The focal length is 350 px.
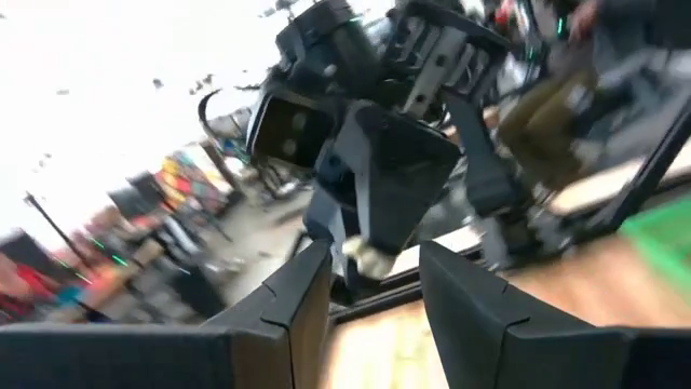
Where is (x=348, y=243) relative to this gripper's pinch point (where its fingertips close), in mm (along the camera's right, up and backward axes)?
(-10, 0, -35)

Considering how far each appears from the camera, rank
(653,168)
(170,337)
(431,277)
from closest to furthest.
(170,337)
(431,277)
(653,168)

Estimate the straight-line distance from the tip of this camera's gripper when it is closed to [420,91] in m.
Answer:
0.105

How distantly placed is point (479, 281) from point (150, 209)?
14.722 feet

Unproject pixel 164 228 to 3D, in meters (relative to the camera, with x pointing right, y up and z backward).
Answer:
(-2.083, -0.356, -3.956)

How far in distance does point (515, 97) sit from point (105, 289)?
337.4cm

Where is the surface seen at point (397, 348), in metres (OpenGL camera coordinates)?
(0.077, -0.233, -0.538)

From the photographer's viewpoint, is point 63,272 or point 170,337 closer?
point 170,337

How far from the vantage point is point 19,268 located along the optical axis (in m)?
2.963

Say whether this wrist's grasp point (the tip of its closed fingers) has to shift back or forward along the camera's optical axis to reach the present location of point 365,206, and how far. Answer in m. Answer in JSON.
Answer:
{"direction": "forward", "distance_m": 0.032}

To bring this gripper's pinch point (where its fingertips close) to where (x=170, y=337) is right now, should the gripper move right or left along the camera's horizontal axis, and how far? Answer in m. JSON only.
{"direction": "left", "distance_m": 0.028}

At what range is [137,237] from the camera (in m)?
3.685

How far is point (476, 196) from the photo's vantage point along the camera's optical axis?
0.528 meters

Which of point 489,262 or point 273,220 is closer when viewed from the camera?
point 489,262

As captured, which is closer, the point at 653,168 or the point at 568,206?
the point at 653,168

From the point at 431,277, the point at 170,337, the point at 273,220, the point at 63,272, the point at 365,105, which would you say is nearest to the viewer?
the point at 170,337

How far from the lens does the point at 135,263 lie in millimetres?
3361

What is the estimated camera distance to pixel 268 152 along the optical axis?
0.685 feet

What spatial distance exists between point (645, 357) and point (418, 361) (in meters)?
0.511

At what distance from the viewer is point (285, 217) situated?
16.656 feet

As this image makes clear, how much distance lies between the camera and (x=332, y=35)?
234mm

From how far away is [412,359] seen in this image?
50.3cm

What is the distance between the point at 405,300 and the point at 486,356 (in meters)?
0.583

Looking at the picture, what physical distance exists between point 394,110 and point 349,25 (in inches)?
3.69

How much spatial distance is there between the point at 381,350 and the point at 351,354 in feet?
0.188

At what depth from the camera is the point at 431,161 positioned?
17.4cm

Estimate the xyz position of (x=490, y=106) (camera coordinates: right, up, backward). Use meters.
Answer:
(0.659, 0.418, -1.604)
